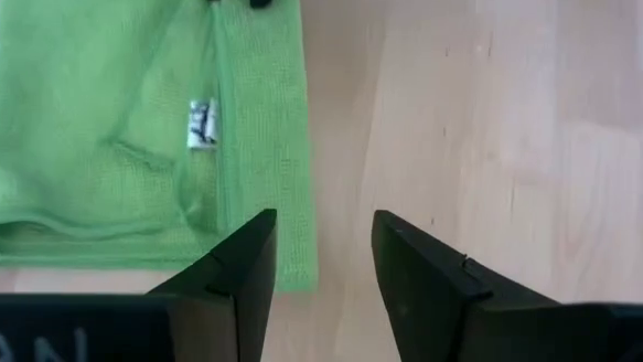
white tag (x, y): <200, 123>
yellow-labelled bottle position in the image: not in this picture
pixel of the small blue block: not visible
